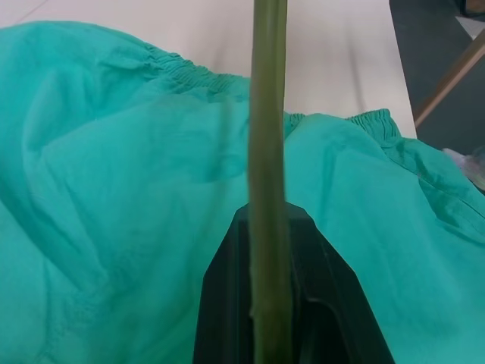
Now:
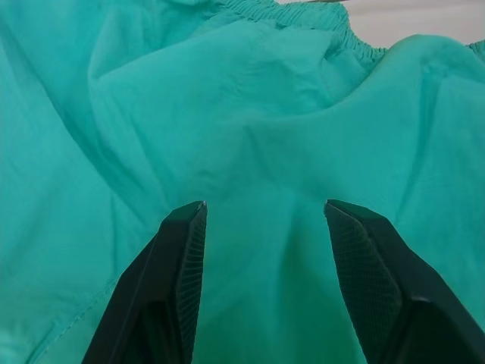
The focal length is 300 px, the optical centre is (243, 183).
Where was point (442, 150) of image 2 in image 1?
[339, 212]
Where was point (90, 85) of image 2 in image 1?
[26, 160]
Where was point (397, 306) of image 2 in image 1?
on the gripper
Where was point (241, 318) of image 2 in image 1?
out of view
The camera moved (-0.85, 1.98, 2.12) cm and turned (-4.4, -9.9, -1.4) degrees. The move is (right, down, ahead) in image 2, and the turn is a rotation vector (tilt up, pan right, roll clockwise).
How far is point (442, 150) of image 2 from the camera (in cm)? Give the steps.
Match in image 1: (339, 212)
Lens distortion: small
Without the rotation = (339, 212) rotated by (4.4, 9.9, 1.4) degrees = (399, 193)
Shift in x = 399 - 442 = -43 px
Pixels from centre = 399 - 243 = 156 px
Depth = (focal length * move right - pixels from centre * move ahead) / shift = (300 * (-0.85) - 156 * 2.12) / (-43) = (-255 - 330.72) / (-43) = -585.72 / (-43) = 13.6 cm
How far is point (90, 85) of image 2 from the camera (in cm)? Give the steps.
Match in image 1: (26, 160)
Lens distortion: too large to triangulate
Estimated depth ≈ 13.4 cm
